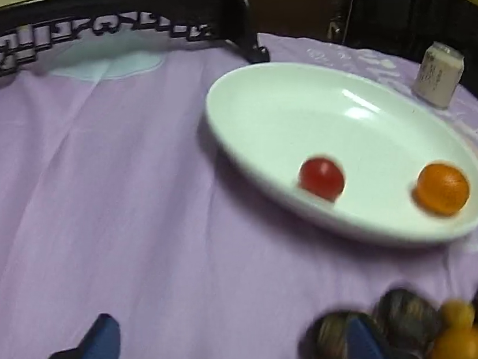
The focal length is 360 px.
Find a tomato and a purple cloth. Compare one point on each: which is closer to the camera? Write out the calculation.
Tomato: pixel (321, 177), depth ≈ 22.2 cm
Purple cloth: pixel (58, 232), depth ≈ 19.6 cm
Compare the depths: 19.6 < 22.2
Answer: purple cloth
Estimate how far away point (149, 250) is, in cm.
19.9
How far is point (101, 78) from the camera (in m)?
0.36
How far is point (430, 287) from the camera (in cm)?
20.9
